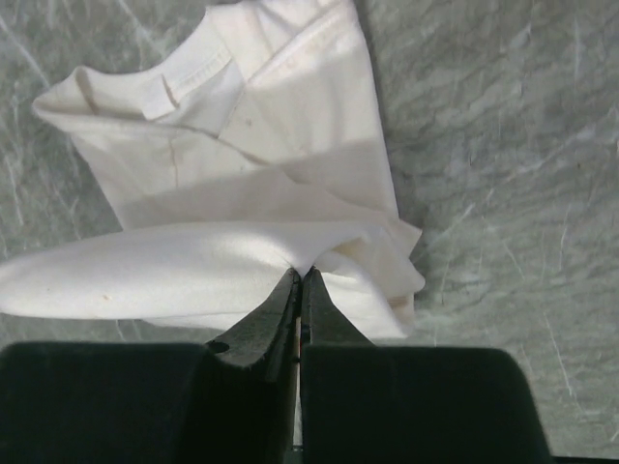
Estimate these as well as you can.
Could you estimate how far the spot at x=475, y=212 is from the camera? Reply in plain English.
The estimated depth of the spot at x=475, y=212 from the camera is 25.6 centimeters.
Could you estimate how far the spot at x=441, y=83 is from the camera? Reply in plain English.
The estimated depth of the spot at x=441, y=83 from the camera is 22.4 centimeters.
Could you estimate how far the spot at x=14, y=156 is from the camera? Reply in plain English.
The estimated depth of the spot at x=14, y=156 from the camera is 36.5 centimeters.
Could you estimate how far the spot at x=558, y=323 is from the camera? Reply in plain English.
The estimated depth of the spot at x=558, y=323 from the camera is 27.7 centimeters.
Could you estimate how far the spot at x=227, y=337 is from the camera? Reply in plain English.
The estimated depth of the spot at x=227, y=337 from the camera is 8.2 centimeters.
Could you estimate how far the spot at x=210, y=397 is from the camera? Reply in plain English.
The estimated depth of the spot at x=210, y=397 from the camera is 3.7 centimeters.
